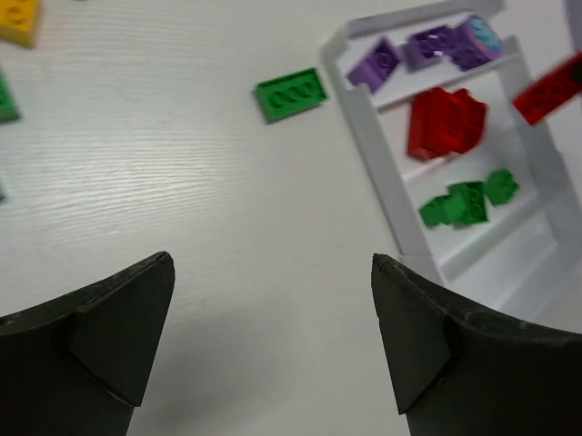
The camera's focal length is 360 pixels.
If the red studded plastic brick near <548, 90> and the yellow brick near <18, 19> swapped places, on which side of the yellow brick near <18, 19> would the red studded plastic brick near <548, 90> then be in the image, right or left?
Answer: left
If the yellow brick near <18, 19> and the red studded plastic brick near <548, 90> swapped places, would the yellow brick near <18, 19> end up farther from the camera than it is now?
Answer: yes
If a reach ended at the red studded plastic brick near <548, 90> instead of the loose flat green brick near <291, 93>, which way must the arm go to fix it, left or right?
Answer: left
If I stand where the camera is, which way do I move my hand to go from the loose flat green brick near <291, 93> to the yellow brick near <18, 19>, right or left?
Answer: left
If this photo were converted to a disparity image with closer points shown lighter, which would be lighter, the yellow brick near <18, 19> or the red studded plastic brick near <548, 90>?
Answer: the yellow brick
